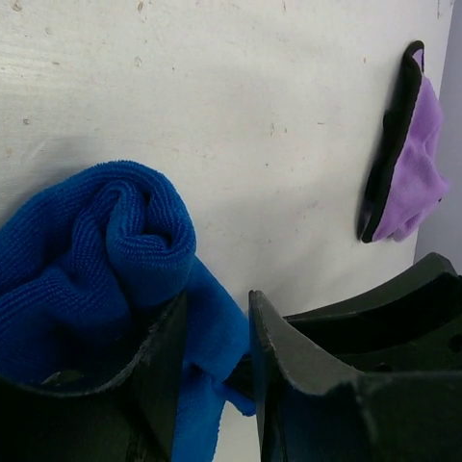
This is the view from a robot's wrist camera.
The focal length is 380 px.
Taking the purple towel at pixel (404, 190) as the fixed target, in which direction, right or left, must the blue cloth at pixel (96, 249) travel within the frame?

right

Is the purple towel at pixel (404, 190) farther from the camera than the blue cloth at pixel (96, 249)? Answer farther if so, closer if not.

farther

